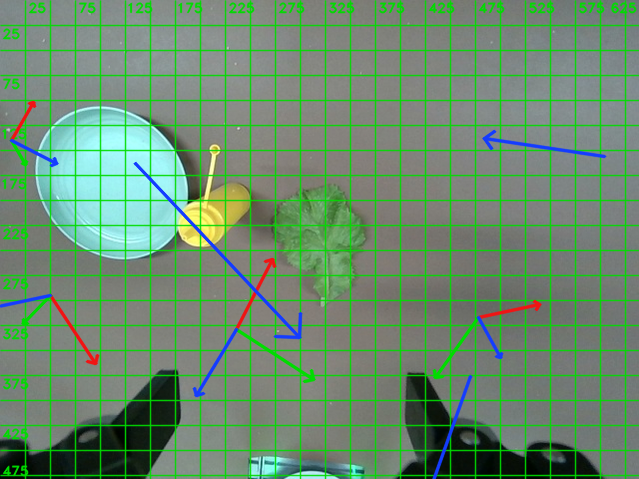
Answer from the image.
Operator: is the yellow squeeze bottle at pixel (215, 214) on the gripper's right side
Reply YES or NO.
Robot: NO
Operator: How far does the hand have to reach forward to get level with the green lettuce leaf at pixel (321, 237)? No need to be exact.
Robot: about 14 in
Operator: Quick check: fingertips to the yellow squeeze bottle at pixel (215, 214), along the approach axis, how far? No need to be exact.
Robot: about 9 in
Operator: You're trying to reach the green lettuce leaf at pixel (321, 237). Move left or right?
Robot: right
